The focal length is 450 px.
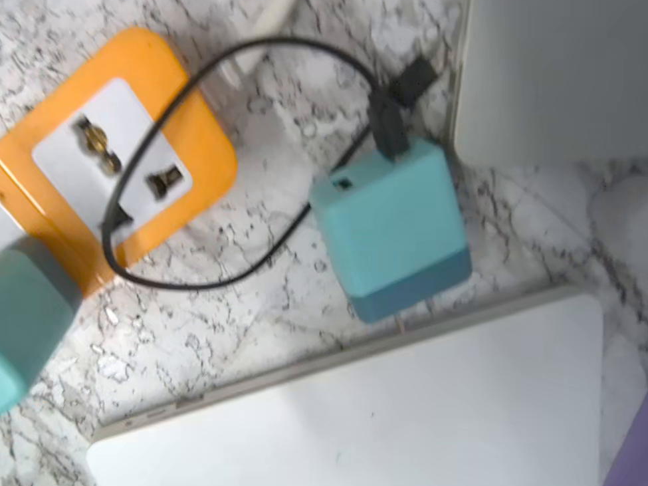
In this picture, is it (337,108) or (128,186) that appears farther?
(337,108)

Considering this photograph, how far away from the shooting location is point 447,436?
0.204 meters

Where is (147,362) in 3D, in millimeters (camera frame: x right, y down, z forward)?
(-74, 47, 174)

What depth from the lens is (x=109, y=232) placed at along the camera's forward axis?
0.383ft

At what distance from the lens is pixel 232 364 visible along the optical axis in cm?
18.3

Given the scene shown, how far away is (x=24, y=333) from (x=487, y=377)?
0.175 metres

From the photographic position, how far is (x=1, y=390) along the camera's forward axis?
84 mm

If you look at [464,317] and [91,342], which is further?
[464,317]

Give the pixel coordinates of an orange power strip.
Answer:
(20,201)

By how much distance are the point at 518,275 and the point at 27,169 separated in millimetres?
186

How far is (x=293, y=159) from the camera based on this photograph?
6.45 inches

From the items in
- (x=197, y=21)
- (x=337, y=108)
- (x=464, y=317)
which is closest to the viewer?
(x=197, y=21)

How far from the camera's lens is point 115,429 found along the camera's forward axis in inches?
6.70

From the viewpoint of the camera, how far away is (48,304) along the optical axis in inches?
4.11

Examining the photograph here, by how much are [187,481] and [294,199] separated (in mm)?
120

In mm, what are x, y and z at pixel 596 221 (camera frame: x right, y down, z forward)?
(102, -7, 202)

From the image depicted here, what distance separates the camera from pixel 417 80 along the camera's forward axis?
0.522 feet

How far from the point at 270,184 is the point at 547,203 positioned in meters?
0.107
